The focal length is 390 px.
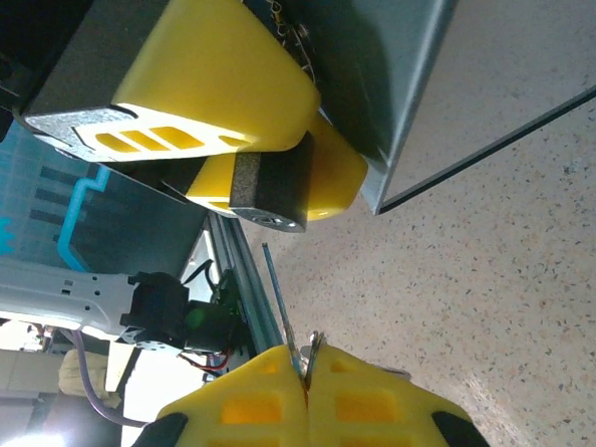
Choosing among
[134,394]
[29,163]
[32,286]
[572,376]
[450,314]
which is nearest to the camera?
[572,376]

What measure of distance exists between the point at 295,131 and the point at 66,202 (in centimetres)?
74.7

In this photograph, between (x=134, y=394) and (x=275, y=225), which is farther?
(x=134, y=394)

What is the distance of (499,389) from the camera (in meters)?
0.221

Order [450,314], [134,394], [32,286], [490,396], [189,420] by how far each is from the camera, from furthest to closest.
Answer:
[134,394], [32,286], [450,314], [490,396], [189,420]

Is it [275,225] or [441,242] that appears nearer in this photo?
[275,225]

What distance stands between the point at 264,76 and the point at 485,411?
0.755ft

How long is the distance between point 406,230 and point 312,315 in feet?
0.458

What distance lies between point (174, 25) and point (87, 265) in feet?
2.666

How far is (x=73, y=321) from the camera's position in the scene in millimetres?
408

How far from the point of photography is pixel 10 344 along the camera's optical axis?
4.544 meters

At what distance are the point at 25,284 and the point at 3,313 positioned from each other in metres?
0.032

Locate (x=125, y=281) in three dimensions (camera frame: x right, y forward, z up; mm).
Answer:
(-197, 451, -67)

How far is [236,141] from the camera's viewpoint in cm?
8.6

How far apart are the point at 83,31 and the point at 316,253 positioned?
1.125 ft

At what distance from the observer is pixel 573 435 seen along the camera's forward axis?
0.609 feet

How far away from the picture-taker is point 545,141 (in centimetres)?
23.7

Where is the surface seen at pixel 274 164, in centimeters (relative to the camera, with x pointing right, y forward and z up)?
(-0.6, 9.2, 1.4)

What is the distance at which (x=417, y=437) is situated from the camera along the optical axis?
5.6 centimetres

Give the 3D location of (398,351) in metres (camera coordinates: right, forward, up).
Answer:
(0.075, 0.290, -0.095)

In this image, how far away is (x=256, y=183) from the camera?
91 millimetres

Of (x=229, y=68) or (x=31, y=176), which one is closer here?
(x=229, y=68)

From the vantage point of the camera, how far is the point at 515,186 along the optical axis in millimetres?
246
